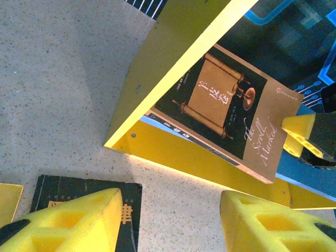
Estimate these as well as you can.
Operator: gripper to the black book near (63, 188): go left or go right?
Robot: Left
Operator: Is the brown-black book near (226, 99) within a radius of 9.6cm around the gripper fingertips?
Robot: No
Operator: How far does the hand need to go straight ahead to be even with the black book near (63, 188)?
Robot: 13.9cm
